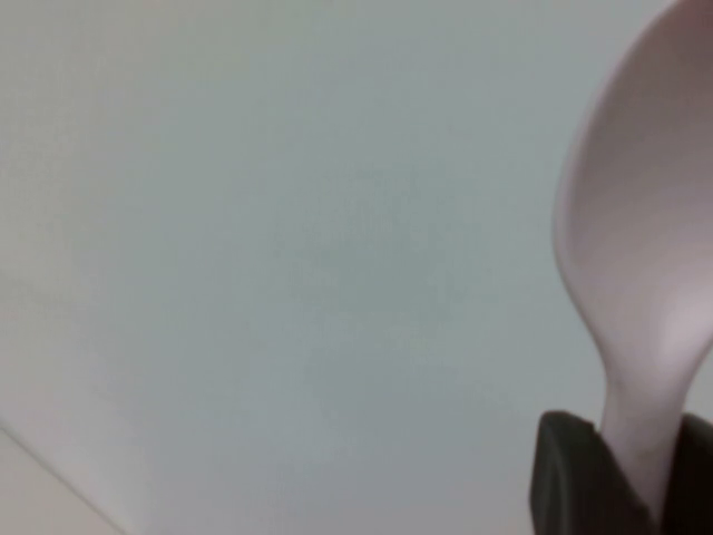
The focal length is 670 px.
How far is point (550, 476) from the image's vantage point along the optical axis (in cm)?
10.1

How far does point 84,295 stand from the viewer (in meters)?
0.551

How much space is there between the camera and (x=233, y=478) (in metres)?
0.435

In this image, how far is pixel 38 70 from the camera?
0.560m

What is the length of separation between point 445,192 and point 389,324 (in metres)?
0.070

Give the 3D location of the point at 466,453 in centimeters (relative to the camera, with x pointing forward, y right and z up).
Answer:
(29.3, 4.9, -7.4)

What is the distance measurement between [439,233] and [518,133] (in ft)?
0.180

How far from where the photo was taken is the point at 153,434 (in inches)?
19.93

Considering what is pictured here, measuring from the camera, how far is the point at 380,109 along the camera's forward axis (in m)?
0.310

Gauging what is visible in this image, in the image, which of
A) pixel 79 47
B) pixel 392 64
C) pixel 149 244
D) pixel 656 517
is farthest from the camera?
pixel 79 47

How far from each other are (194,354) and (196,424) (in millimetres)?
49

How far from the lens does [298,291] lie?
14.39 inches

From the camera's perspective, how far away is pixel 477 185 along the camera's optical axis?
0.274m

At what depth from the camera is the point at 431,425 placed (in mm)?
306

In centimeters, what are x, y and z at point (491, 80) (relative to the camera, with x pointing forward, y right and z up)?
(26.6, 5.4, 7.9)

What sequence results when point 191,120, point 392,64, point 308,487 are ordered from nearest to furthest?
point 392,64 → point 308,487 → point 191,120

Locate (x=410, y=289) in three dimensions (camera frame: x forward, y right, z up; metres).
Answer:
(0.307, 0.026, -0.003)

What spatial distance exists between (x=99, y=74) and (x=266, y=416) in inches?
10.87

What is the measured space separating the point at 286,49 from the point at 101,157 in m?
0.211

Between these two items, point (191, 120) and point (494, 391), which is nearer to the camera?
point (494, 391)

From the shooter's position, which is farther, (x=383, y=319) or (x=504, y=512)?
(x=383, y=319)

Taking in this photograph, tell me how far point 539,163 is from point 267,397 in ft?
0.713

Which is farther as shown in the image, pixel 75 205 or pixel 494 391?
pixel 75 205
